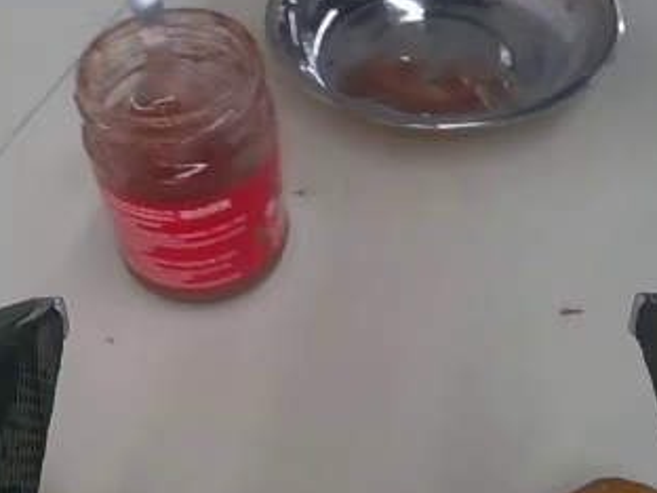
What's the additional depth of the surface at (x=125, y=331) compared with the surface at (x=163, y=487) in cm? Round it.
4

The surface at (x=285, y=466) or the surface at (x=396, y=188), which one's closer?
surface at (x=285, y=466)

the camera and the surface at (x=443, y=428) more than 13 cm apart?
yes

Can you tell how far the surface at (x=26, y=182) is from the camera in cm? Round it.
31

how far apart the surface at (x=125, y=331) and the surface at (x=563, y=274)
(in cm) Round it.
14

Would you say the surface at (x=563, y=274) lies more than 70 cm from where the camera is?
no

